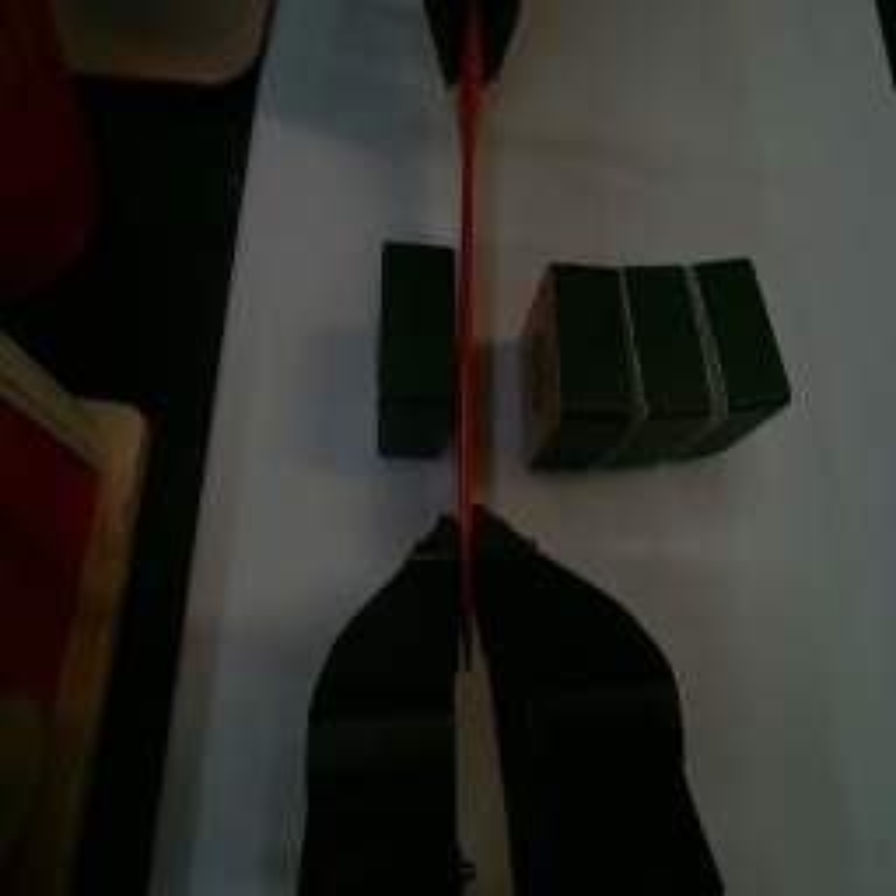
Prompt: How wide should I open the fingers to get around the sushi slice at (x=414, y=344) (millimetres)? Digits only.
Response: 18

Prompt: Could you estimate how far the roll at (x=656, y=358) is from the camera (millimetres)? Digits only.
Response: 132

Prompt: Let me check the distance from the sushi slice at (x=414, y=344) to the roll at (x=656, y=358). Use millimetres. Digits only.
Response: 59

